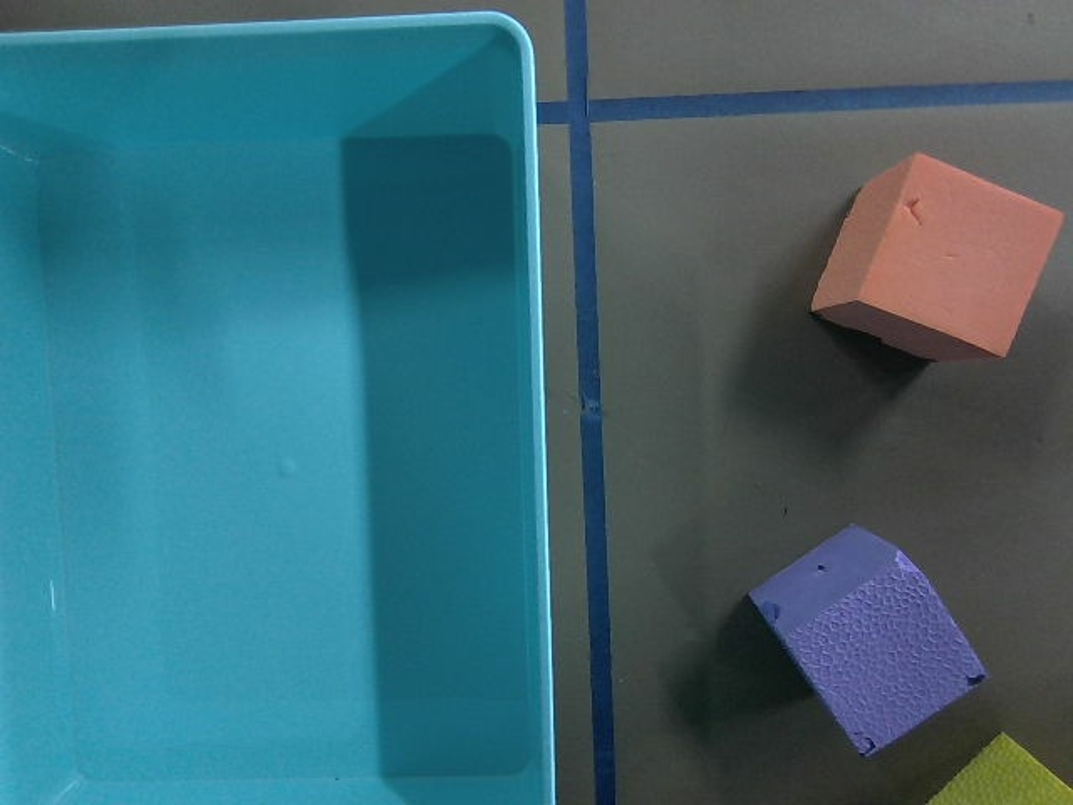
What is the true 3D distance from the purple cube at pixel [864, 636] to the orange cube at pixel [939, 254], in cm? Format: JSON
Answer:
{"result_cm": 15.2}
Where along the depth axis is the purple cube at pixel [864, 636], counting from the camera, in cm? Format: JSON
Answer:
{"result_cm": 30.8}
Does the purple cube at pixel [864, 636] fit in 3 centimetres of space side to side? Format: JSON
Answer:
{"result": false}
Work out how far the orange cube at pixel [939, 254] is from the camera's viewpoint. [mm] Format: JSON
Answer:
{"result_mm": 299}
